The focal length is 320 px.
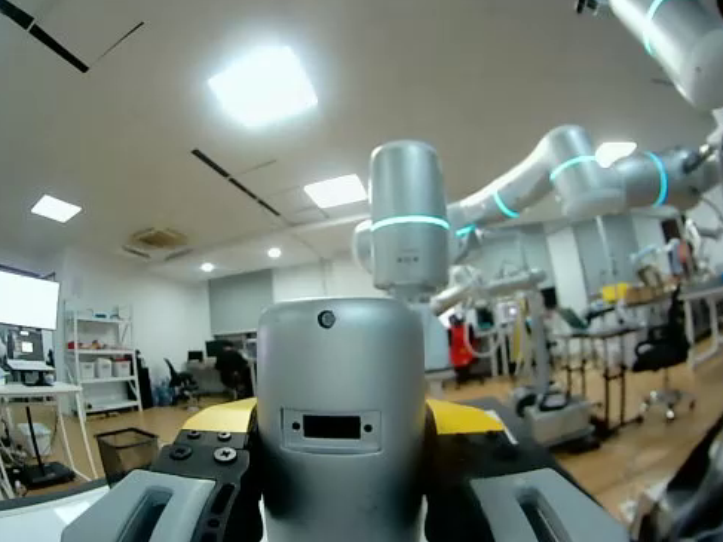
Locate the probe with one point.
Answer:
[342,465]

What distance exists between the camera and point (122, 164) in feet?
7.086

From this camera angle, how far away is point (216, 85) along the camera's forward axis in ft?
5.308

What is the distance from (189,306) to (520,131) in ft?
19.664

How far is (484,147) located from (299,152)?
6.174 ft

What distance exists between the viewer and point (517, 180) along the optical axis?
61.2 cm

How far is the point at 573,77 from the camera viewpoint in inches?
71.58

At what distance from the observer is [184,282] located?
5.428 metres

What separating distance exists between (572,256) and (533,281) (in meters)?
3.394

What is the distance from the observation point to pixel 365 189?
3.599 metres

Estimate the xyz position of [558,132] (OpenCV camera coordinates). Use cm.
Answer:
(39.2, -26.9, 48.7)

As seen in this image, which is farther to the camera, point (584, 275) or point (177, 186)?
point (584, 275)

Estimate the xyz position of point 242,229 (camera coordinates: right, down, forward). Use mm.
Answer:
(-1657, -581, 4159)

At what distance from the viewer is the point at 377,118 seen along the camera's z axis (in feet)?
7.848

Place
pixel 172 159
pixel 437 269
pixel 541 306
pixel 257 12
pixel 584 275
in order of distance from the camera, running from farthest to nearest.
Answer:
pixel 584 275, pixel 172 159, pixel 541 306, pixel 257 12, pixel 437 269

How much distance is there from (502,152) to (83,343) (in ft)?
19.840

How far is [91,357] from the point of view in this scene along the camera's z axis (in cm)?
318.4

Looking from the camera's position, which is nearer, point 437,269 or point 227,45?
point 437,269
